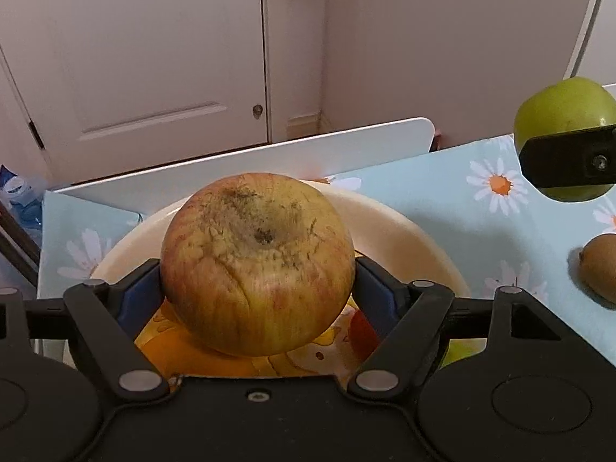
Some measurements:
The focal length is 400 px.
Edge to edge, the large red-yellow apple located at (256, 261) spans 2.5 inches.
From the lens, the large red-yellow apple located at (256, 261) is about 4.7 inches away.
